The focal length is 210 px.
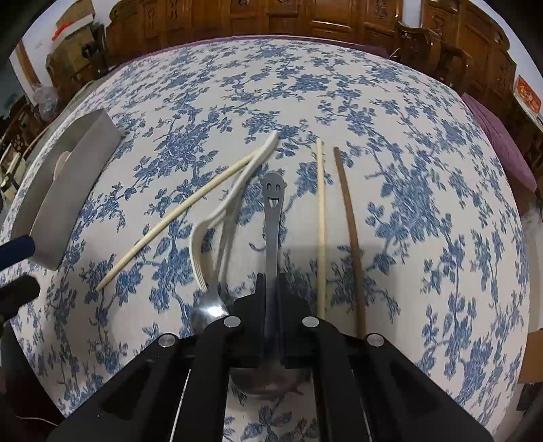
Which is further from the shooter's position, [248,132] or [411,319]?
[248,132]

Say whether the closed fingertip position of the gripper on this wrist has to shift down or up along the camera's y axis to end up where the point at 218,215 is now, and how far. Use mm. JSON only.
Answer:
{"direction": "up", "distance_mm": 46}

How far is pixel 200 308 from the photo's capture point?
0.115m

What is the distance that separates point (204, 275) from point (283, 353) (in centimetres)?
8.5

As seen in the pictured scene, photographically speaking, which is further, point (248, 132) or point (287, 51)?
point (287, 51)

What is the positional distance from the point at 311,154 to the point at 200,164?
100mm

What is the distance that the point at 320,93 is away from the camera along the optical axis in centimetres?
22.3

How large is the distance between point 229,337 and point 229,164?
0.471 feet

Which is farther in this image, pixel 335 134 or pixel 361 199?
pixel 335 134

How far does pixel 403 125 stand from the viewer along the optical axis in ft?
0.640

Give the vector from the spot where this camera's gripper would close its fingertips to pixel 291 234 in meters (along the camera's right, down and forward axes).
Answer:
(0.013, -0.033, 0.014)

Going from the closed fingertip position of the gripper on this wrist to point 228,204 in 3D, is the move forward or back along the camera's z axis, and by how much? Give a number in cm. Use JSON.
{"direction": "forward", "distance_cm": 2.6}

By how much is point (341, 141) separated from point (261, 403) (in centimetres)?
22.2

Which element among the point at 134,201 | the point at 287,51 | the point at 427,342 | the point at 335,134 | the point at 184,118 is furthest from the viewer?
the point at 287,51

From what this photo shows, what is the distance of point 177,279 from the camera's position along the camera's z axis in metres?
0.133

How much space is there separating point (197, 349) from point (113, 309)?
4.74 inches

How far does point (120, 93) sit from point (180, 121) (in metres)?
0.312

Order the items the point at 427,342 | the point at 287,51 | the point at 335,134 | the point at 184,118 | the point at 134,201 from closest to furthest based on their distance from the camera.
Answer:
the point at 427,342 → the point at 134,201 → the point at 335,134 → the point at 184,118 → the point at 287,51

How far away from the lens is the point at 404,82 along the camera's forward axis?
25.9cm

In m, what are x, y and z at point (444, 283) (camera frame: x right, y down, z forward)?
(0.138, 0.043, 0.119)

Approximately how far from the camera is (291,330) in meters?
0.078

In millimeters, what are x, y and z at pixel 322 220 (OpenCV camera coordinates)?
(38, -6, 147)

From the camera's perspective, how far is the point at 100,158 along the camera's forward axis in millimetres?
184

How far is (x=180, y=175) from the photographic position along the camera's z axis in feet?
0.569

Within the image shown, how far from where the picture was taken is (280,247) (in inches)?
5.51

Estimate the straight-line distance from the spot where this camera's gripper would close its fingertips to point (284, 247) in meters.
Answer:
0.028

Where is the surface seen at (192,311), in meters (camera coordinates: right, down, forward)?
(-0.048, 0.051, 0.117)
